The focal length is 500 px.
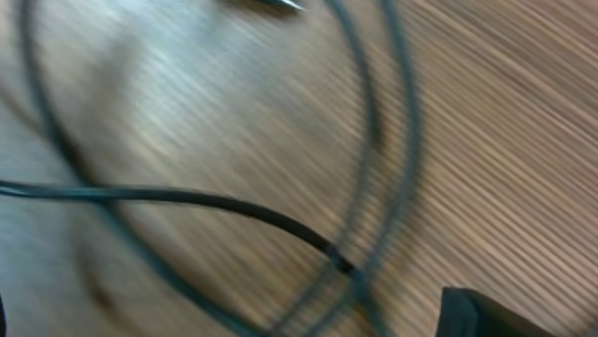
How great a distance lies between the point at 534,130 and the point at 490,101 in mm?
14

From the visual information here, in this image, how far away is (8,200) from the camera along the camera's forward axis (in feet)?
0.513

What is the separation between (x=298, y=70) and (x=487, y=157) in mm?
61

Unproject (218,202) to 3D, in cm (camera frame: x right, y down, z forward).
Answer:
(-2.5, 1.0, 15.4)

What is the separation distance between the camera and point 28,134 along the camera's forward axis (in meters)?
0.158

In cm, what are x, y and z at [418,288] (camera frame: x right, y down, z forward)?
(3.3, 3.4, 15.0)

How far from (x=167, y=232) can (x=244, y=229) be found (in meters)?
0.025

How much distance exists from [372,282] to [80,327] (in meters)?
0.092

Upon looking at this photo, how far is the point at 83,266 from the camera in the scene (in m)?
0.154

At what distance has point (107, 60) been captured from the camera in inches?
6.26

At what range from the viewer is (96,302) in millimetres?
153

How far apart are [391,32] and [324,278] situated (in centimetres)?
7.8

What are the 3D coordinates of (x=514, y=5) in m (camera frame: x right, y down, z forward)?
(0.064, -0.050, 0.156)

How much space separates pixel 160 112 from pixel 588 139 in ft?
0.416

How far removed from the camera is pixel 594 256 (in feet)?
0.491

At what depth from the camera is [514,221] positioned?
5.94 inches

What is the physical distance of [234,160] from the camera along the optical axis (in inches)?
6.09

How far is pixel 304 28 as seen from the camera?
0.157 meters
